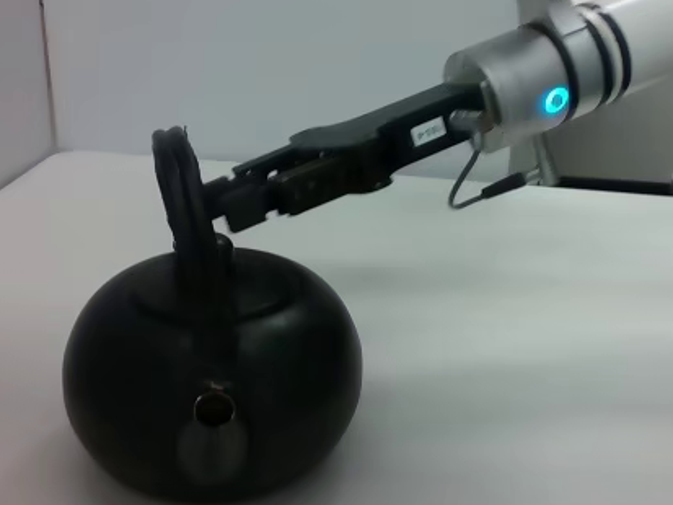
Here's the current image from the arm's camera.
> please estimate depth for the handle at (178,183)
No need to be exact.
approximately 0.38m
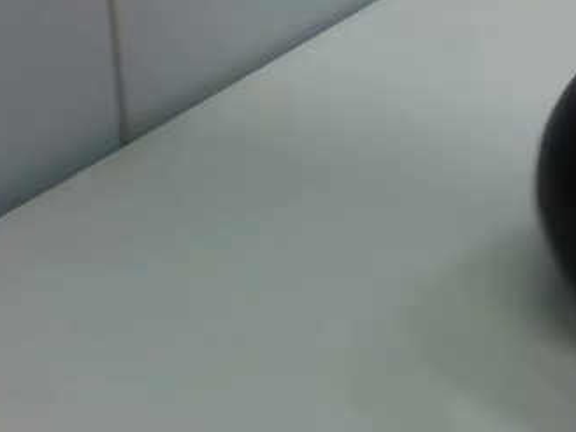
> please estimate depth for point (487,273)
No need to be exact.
approximately 0.39m
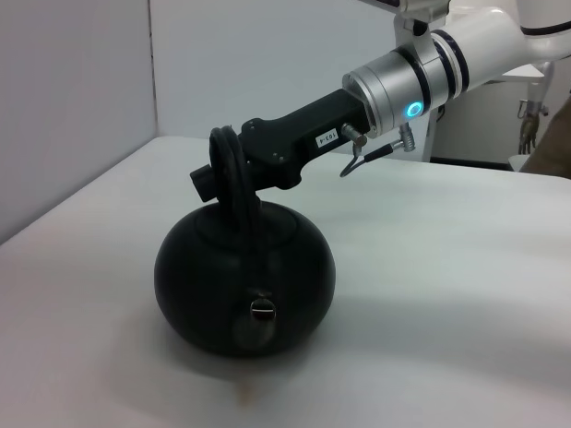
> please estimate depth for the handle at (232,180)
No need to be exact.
approximately 0.36m
